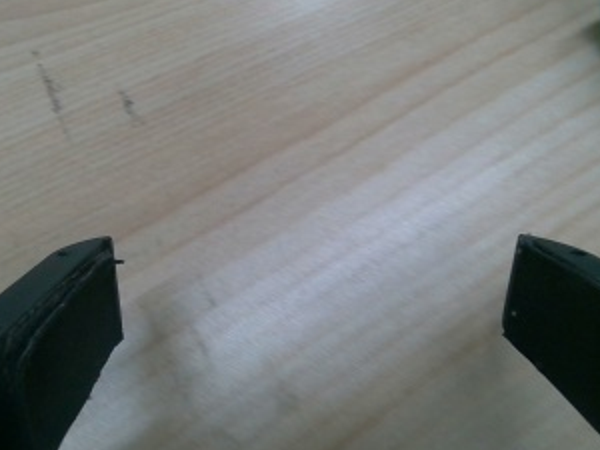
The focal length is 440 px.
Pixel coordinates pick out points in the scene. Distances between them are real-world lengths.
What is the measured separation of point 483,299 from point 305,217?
0.052 m

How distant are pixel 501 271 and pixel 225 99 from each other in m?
0.097

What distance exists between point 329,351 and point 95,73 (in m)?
0.118

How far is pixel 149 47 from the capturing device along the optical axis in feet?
0.486

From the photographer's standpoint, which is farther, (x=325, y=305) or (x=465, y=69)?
(x=465, y=69)

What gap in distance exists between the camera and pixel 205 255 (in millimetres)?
120

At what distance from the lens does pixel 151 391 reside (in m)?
0.106

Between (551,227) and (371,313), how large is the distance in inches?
2.28

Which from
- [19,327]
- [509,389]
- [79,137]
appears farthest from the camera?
[79,137]

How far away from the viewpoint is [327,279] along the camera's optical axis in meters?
0.119

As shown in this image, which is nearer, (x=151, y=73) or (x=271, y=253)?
(x=271, y=253)

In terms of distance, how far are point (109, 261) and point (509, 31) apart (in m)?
0.150

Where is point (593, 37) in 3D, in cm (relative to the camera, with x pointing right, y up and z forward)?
(9.9, 6.4, 15.5)

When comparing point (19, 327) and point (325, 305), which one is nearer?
point (19, 327)

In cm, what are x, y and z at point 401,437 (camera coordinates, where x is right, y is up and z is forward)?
(2.4, -5.1, 10.5)

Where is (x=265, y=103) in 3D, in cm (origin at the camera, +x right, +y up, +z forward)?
(-1.2, 3.9, 14.1)

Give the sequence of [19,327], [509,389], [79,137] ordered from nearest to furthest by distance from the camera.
[19,327], [509,389], [79,137]

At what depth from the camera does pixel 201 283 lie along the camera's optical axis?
0.117 metres

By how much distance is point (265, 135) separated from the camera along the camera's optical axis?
0.446 ft

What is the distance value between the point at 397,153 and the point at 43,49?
0.127 m

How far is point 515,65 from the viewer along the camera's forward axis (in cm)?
15.0

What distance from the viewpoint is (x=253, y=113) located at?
0.139 m

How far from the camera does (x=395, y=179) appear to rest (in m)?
0.132
